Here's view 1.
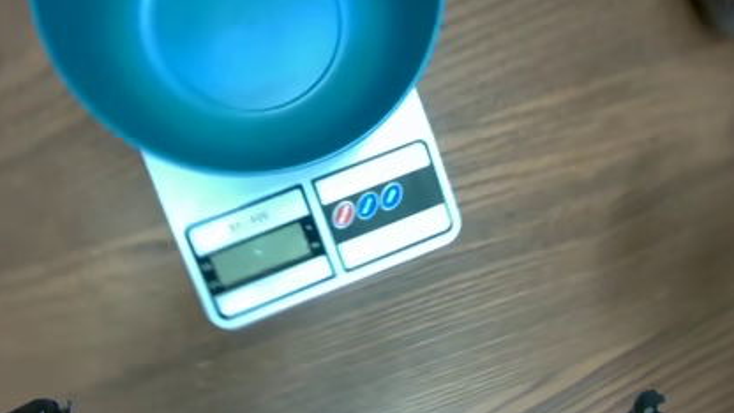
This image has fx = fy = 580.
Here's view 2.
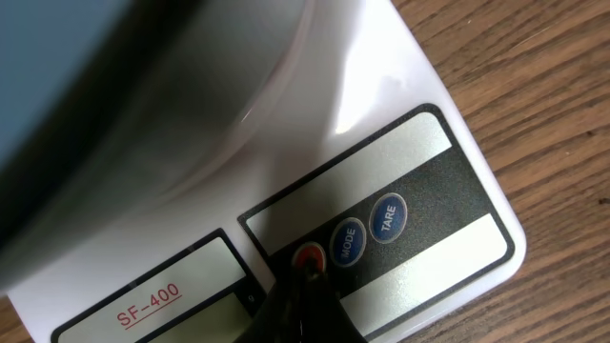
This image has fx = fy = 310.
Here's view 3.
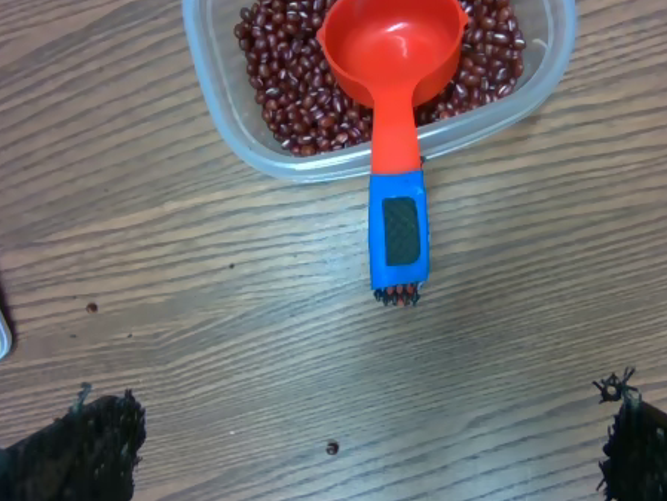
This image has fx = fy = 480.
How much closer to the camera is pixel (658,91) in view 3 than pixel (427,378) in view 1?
9.5 centimeters
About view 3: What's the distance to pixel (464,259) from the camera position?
26.8 centimeters
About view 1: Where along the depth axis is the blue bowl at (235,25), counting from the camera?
29.5 centimeters
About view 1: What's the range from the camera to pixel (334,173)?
31.6 centimeters
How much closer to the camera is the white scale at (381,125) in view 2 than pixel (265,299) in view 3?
19.7 centimeters
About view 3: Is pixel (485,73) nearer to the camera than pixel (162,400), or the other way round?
pixel (485,73)
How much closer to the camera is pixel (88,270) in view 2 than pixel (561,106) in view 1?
26.3 centimeters
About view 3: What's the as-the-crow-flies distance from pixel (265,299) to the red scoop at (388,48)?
15.4 centimeters
